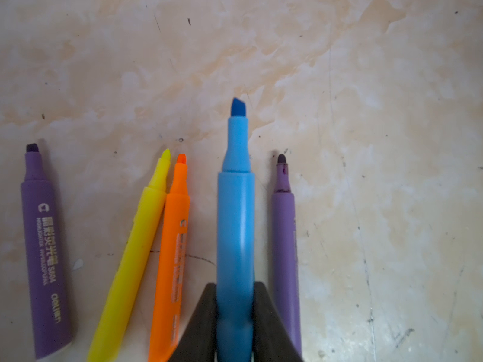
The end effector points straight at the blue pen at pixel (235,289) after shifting 0.1 cm right and 2.1 cm up.
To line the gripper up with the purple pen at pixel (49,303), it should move 10.3 cm left and 2.2 cm down.
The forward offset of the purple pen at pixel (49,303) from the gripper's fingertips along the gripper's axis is 1.0 cm.
